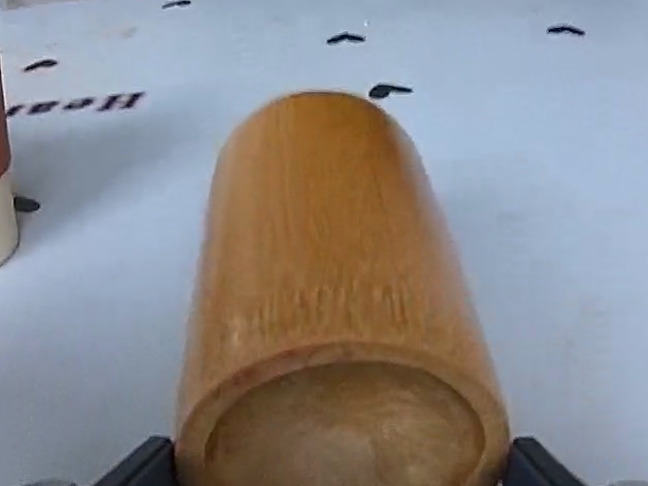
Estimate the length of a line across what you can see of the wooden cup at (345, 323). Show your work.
Real span ≈ 5.2 cm
Edge pixels: (183, 370), (465, 289)
Apparent span = √((465 − 183)² + (370 − 289)²) = 293 px
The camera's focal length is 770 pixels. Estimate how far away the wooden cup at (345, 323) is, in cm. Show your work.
Depth = focal length × real span / apparent span = 770 × 5.2 / 293 = 13.7 cm
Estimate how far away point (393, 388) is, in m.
0.131
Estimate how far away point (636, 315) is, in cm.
24.0
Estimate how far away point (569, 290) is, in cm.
25.6
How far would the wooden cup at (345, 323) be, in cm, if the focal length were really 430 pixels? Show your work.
Depth = focal length × real span / apparent span = 430 × 5.2 / 293 = 7.6 cm
